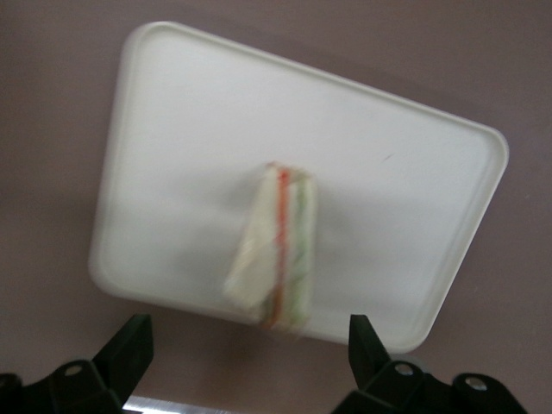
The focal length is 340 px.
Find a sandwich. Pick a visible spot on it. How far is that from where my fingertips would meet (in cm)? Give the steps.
Where the fingertips would meet: at (253, 318), depth ~ 16.3 cm
Sandwich: at (276, 251), depth ~ 31.6 cm
Ahead = object depth - fingertip depth = 31.6 - 16.3 = 15.3 cm
Right of the fingertips ~ 1.0 cm
Down from the fingertips ~ -1.5 cm
Straight-line distance = sqrt(ahead**2 + right**2 + down**2) = sqrt(15.3**2 + 1.0**2 + (-1.5)**2) = 15.4 cm
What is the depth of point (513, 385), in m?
0.428
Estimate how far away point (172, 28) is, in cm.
29.1
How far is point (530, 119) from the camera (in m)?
0.333
